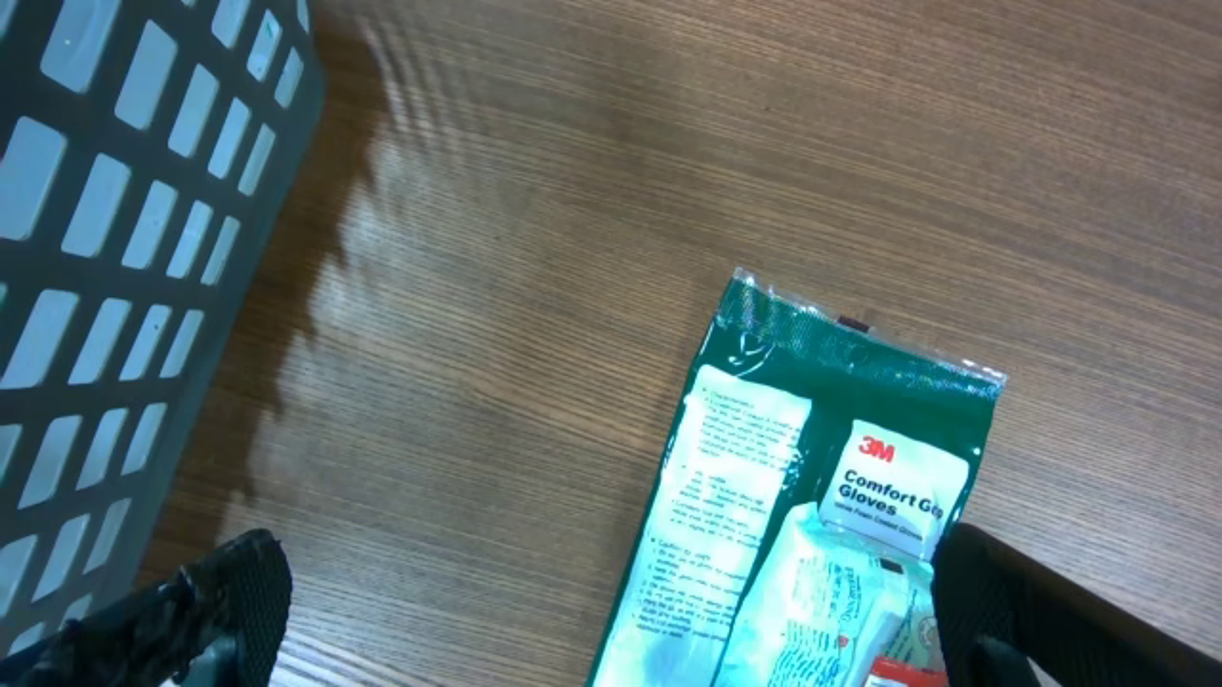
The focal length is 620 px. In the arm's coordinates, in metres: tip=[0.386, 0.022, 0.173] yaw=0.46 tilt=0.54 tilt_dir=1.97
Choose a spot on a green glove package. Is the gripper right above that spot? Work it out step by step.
Green glove package: pixel (829, 430)
Going straight down, the gripper lands at: (594, 454)
Error right in the image ~ 0.102 m
Error up in the image ~ 0.013 m
Image right, in the arm's axes = (cos(yaw), sin(yaw)) = (cos(0.46), sin(0.46)) = (0.896, 0.444)
Image up, in the arm's axes = (-sin(yaw), cos(yaw)) = (-0.444, 0.896)
Move = error right * image right + error up * image up = 0.102 * (0.896, 0.444) + 0.013 * (-0.444, 0.896) = (0.086, 0.057) m
Target = tip + move = (0.386, 0.022) + (0.086, 0.057) = (0.472, 0.079) m
Distance to move = sqrt(0.086**2 + 0.057**2) = 0.103 m
Lined up (within 0.02 m)? 0.103 >= 0.02, so no
